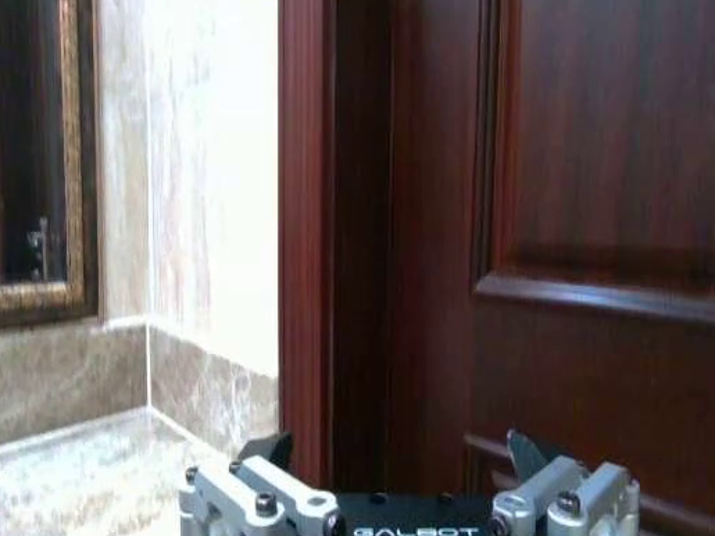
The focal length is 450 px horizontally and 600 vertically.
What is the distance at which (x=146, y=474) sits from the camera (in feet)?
1.956

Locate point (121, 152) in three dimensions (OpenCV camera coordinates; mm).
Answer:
(-390, -143, 768)

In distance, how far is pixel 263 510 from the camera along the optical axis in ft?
0.401

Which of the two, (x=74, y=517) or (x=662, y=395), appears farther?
(x=74, y=517)

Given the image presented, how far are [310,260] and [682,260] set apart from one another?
0.352m

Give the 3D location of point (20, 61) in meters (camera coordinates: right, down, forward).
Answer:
(-1.042, -0.476, 1.455)

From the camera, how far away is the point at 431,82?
1.706ft

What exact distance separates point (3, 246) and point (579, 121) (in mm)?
1666

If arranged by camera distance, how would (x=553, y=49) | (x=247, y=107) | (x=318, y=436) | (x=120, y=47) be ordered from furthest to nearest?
1. (x=120, y=47)
2. (x=247, y=107)
3. (x=318, y=436)
4. (x=553, y=49)

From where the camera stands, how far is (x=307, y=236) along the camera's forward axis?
50.4cm

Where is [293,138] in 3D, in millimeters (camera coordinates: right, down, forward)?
(-70, -108, 508)

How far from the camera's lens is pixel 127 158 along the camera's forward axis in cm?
77.5

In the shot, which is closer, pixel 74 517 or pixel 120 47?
pixel 74 517

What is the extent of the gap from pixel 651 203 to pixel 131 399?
0.773 meters

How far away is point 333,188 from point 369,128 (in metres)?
0.076

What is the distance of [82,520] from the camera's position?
1.663 feet

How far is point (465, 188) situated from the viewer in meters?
0.493

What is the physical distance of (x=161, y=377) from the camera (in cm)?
75.1

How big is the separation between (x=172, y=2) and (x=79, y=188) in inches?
10.35

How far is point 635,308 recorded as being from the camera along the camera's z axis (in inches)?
15.10

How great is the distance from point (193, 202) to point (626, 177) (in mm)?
581

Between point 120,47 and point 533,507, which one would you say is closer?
point 533,507

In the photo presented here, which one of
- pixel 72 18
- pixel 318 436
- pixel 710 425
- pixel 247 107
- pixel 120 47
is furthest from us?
pixel 120 47
